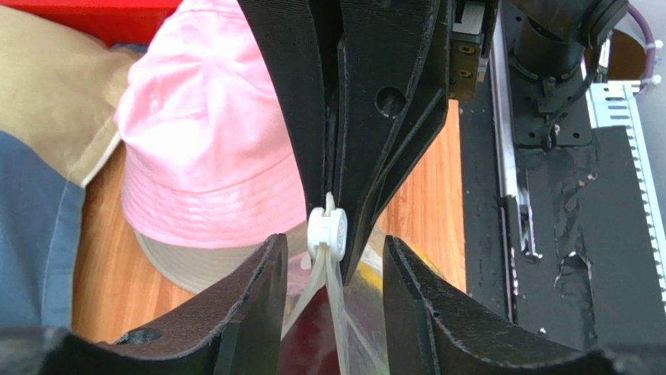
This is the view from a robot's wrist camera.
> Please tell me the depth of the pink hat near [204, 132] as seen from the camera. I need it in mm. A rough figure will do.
332mm.
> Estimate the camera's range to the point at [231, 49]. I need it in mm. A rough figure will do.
420mm.
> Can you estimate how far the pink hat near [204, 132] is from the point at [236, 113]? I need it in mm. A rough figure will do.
26mm.
